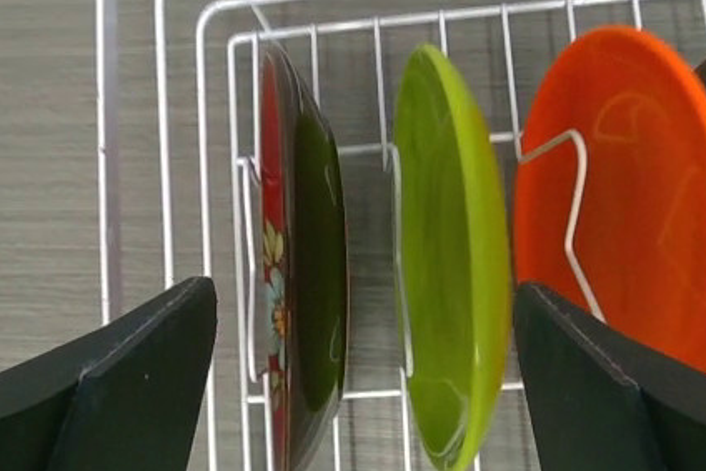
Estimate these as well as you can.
**Question:** Hooking the orange plate at (661,237) and towing it rightward across the picture would take it which way, away from the centre or toward the centre?
**Answer:** away from the centre

**Question:** Measured horizontally, which side edge of the photo is a shorter distance from the orange plate at (661,237): right or left?
**Answer:** right

